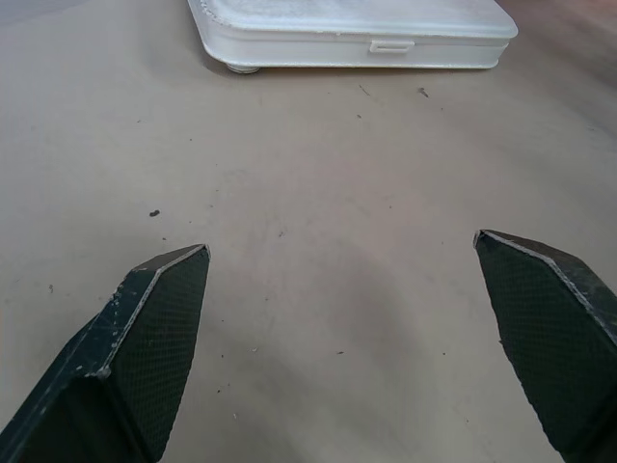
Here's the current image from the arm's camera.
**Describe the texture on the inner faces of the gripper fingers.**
a fine, ridged grid-like texture

**Camera-to-box at [357, 34] range (centimetres)? A rough figure will do. Tell me briefly.**
Approximately 19 centimeters.

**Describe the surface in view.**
a plain, light beige-grey surface with dark specks

**Compute the depth of point [136, 200] in camera coordinates. Use centimetres. A rough figure will do. Tell me briefly.**
About 14 centimeters from the camera.

**How far off is point [266, 76] from whoever took this picture (centimetres)? A rough figure will do. Tell me briefly.**
Close to 20 centimeters.

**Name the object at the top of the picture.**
a white plastic case

